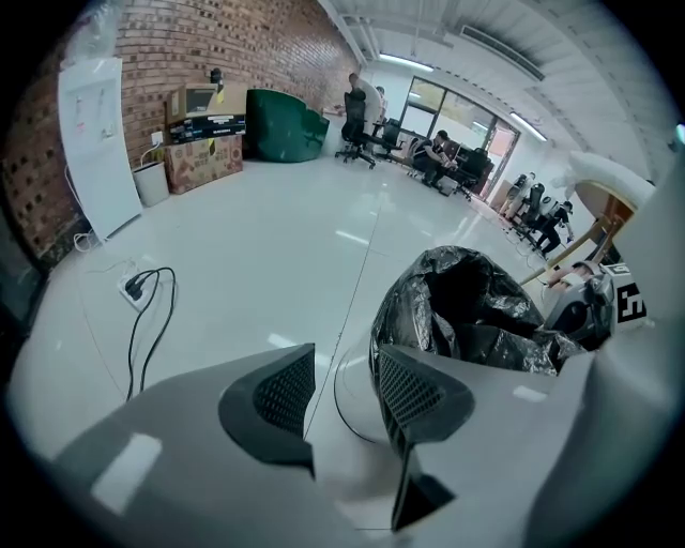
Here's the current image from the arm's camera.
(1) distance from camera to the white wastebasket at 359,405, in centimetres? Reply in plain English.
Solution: From where the picture was taken, the white wastebasket at 359,405 is about 28 centimetres away.
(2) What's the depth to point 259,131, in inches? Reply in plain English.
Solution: In camera coordinates, point 259,131 has a depth of 45 inches.
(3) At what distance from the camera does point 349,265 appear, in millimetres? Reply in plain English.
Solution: From the lens, point 349,265 is about 572 millimetres away.
